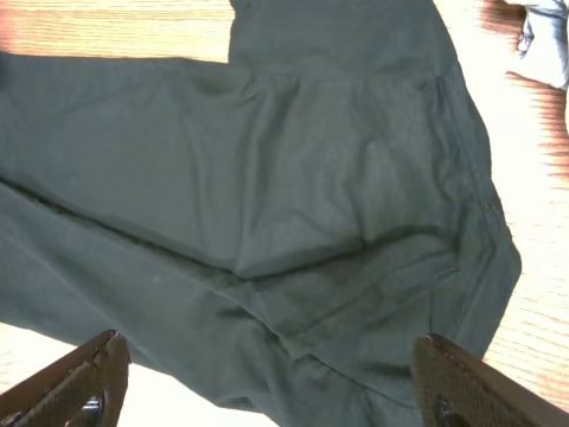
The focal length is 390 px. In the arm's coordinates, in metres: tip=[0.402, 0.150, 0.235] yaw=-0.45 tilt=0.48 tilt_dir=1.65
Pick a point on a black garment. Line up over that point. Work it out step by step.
Black garment: at (240, 209)
Going straight down, the gripper lands at: (342, 249)
Error right in the picture: about -0.093 m
Error up in the picture: about 0.033 m
Picture right, in the arm's axes = (cos(yaw), sin(yaw)) = (cos(-0.45), sin(-0.45)) = (0.900, -0.435)
Picture up, in the arm's axes = (-sin(yaw), cos(yaw)) = (0.435, 0.900)
Move = error right * picture right + error up * picture up = -0.093 * (0.900, -0.435) + 0.033 * (0.435, 0.900) = (-0.069, 0.070) m
Goal = tip + move = (0.402, 0.150) + (-0.069, 0.070) = (0.333, 0.220) m
Distance to move = sqrt((-0.069)^2 + 0.070^2) = 0.098 m
Lined up before the move (within 0.02 m)? 0.098 >= 0.02, so no
